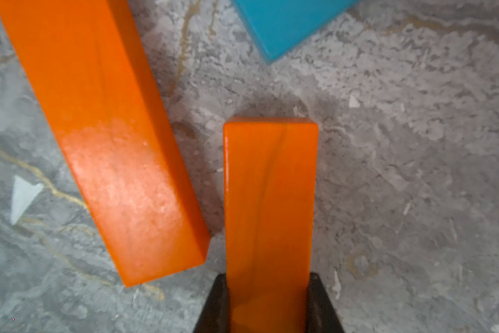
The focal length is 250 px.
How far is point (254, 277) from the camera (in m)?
0.081
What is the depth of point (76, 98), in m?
0.071
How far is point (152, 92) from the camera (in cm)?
7.9
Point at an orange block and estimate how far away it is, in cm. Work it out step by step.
Location: (269, 146)
Opposite edges: (226, 244), (311, 244)
Size in the image = 311 - 226 = 85 px
Real size ~ 2.7 cm
Distance = focal length * real size / size in the image = 250 * 2.7 / 85 = 7.9 cm
